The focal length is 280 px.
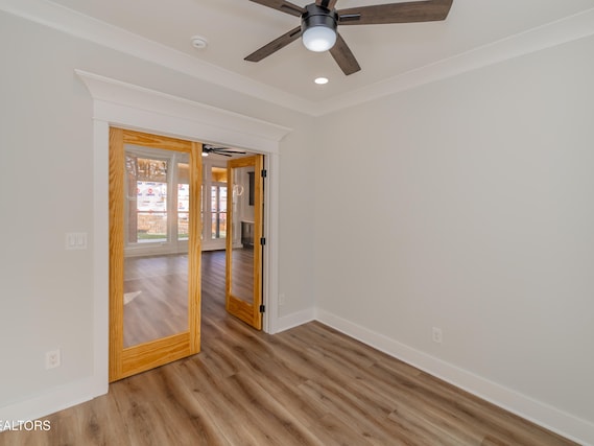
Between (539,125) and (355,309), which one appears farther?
(355,309)

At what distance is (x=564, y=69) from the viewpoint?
2.04 meters

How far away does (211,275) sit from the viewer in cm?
584

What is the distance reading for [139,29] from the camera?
216 centimetres

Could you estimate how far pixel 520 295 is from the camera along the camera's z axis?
7.34 ft

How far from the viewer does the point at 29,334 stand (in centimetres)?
193

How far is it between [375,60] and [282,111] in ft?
3.99

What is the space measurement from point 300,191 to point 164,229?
170cm

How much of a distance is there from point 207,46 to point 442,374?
3.56 m

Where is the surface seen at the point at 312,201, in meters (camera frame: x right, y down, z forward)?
(0.20, -0.30, 3.82)

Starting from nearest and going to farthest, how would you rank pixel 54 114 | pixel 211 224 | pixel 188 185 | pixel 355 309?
pixel 54 114 → pixel 188 185 → pixel 355 309 → pixel 211 224

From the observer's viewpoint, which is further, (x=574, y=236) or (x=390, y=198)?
(x=390, y=198)

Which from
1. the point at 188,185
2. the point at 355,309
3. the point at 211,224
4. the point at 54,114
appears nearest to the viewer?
the point at 54,114

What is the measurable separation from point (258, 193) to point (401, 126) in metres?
1.75

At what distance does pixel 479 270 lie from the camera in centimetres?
243

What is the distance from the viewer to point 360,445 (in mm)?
1878

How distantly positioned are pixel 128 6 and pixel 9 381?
8.75ft

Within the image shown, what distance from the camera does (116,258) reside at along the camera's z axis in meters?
2.34

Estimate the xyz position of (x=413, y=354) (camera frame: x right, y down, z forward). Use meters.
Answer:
(1.16, 1.31, 2.85)

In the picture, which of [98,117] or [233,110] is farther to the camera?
[233,110]

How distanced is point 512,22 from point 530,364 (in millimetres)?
2484

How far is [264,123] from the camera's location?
3064 mm

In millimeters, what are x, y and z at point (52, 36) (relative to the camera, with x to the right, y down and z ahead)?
(-1710, -1307, 1941)
